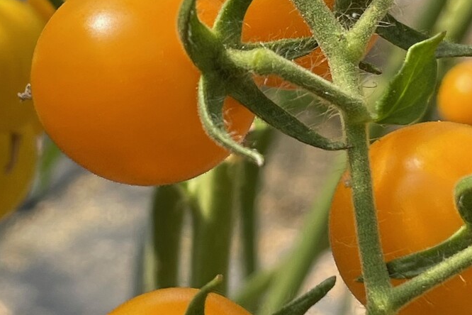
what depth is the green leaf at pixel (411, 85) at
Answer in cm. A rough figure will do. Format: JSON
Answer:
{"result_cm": 14}
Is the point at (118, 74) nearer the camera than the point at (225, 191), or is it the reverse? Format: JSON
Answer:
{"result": "point at (118, 74)"}
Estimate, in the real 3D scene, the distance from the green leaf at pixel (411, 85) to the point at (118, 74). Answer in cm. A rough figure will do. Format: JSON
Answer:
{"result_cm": 3}
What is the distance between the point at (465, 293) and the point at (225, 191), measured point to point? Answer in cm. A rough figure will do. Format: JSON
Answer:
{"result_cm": 10}
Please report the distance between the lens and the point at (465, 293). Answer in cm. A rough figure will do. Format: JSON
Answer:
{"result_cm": 15}
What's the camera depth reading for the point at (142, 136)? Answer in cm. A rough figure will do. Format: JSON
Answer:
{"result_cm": 15}
